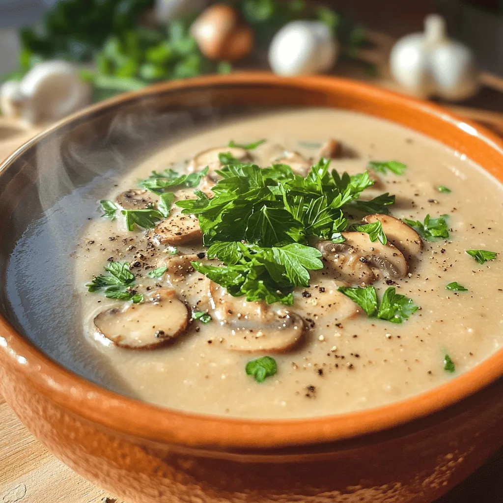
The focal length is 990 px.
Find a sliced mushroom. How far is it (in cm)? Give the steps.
Position in the image: (144, 321)
Edge pixels: (97, 332), (187, 311)
Size in pixels = sqrt((187 - 97)^2 + (332 - 311)^2) = 92 px
True size ≈ 3.5 cm
Depth = focal length * true size / size in pixels = 990 * 3.5 / 92 = 37.7 cm
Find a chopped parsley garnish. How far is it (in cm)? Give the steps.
Position in the image: (274, 223)
Edge pixels: (192, 263), (372, 184)
Size in pixels = sqrt((372 - 192)^2 + (263 - 184)^2) = 197 px
True size ≈ 7.9 cm
Depth = focal length * true size / size in pixels = 990 * 7.9 / 197 = 39.7 cm
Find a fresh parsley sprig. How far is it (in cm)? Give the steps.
Position in the image: (386, 305)
Edge pixels: (337, 289), (415, 312)
Size in pixels = sqrt((415 - 337)^2 + (312 - 289)^2) = 81 px
True size ≈ 3.1 cm
Depth = focal length * true size / size in pixels = 990 * 3.1 / 81 = 37.9 cm
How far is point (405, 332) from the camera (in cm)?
37.5
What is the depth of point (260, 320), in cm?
37.4
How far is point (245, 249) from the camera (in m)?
0.385
